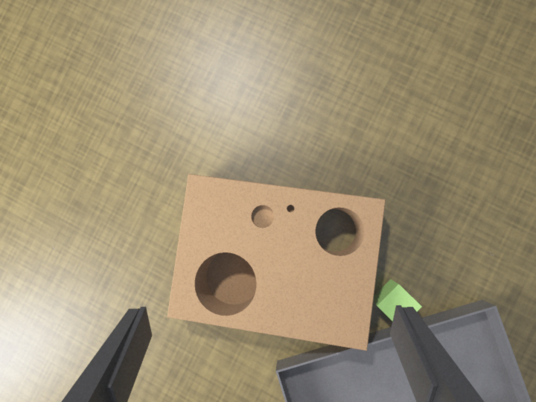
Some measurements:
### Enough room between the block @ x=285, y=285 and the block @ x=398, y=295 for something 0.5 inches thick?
no

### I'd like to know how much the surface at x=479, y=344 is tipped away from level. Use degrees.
approx. 0 degrees

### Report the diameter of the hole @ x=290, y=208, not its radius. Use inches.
approx. 0.2 inches

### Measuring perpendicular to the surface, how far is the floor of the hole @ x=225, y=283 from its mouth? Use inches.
approx. 1.4 inches

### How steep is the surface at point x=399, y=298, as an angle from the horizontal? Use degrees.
approx. 0 degrees

